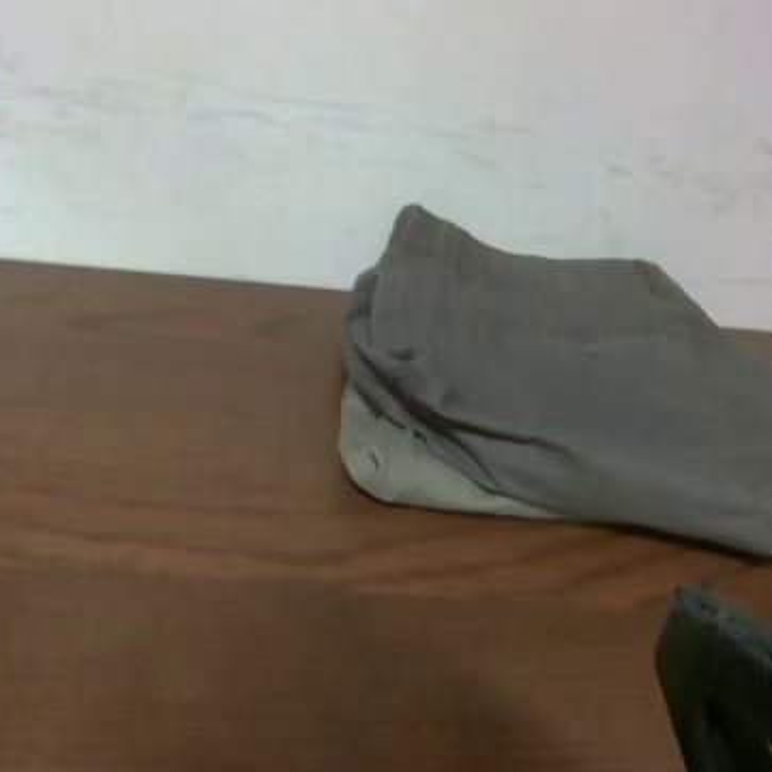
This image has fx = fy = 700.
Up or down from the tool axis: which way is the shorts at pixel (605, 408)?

Down.

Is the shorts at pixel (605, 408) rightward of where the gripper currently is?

Yes.

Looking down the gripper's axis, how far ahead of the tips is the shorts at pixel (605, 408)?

30.8 cm.

